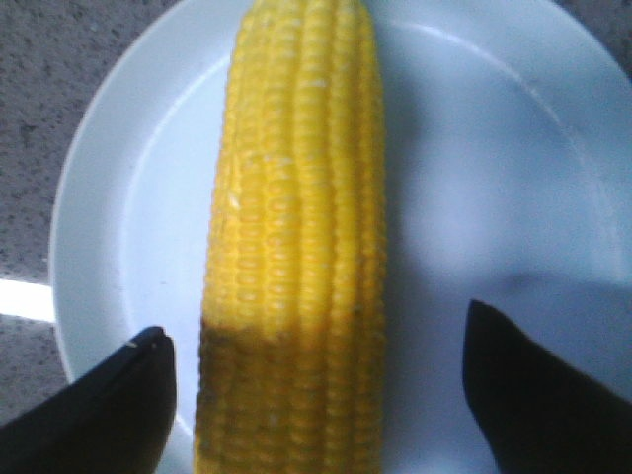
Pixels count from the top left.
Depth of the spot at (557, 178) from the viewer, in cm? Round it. 13cm
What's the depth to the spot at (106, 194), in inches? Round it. 7in
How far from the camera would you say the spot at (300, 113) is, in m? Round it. 0.11m
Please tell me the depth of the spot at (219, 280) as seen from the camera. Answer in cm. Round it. 12cm
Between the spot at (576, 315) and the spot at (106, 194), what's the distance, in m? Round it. 0.15m
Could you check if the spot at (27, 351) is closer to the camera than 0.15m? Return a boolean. false
